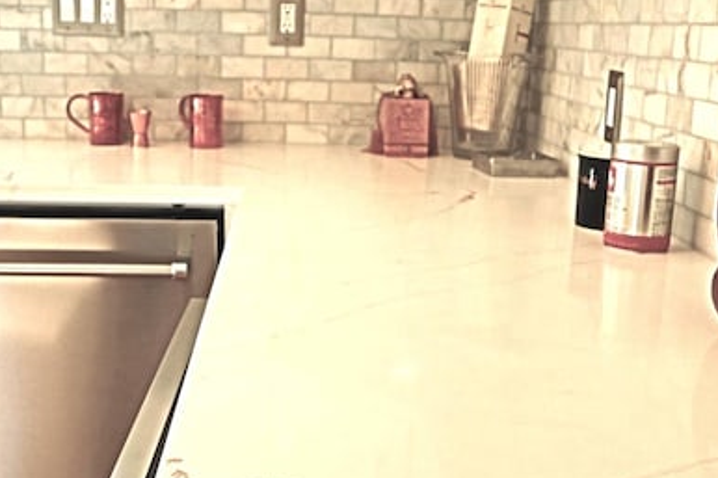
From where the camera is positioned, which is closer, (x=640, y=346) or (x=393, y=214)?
(x=640, y=346)

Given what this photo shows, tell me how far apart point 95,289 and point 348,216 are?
1.90ft

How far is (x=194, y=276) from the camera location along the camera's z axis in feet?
6.97

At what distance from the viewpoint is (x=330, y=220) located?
182cm

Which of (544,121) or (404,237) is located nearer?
(404,237)

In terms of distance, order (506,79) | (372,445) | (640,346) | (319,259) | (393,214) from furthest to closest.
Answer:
(506,79)
(393,214)
(319,259)
(640,346)
(372,445)

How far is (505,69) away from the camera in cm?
250

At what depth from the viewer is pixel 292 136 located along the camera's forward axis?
283 centimetres

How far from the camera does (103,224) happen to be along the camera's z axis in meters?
2.09

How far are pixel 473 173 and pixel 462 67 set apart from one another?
300mm

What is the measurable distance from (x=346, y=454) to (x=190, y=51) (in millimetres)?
2082

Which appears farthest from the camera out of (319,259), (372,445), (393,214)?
(393,214)

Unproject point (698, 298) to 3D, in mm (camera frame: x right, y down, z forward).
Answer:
(447, 78, 1374)

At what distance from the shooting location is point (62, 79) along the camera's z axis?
2.76 m

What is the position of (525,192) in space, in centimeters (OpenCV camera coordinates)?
(34, -9, 216)

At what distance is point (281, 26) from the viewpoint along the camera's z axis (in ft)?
9.06

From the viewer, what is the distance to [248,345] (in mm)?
1113

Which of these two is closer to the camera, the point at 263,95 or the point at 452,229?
the point at 452,229

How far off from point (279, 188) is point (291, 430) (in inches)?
50.1

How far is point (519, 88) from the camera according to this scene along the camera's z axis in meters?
2.54

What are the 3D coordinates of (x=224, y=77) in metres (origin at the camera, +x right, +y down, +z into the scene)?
(-0.35, -0.42, 2.80)

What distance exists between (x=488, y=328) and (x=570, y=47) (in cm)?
136

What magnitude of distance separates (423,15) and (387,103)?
0.30 metres
